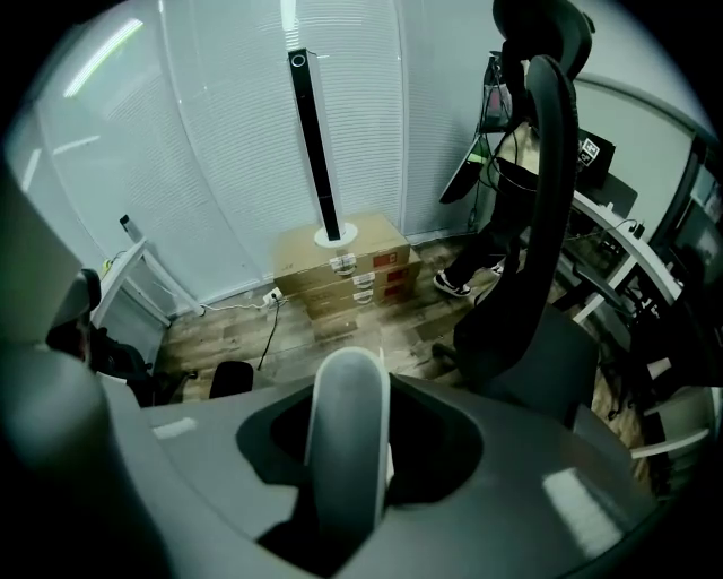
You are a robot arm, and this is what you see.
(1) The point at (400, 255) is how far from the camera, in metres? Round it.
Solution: 0.85 m.
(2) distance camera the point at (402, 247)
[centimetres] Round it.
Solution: 82 cm.
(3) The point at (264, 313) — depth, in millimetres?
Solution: 1104 mm.
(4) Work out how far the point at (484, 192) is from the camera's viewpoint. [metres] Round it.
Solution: 1.23 m.
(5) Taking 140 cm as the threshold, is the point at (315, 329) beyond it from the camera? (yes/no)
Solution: No.
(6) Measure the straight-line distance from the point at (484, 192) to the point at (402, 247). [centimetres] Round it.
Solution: 119 cm.
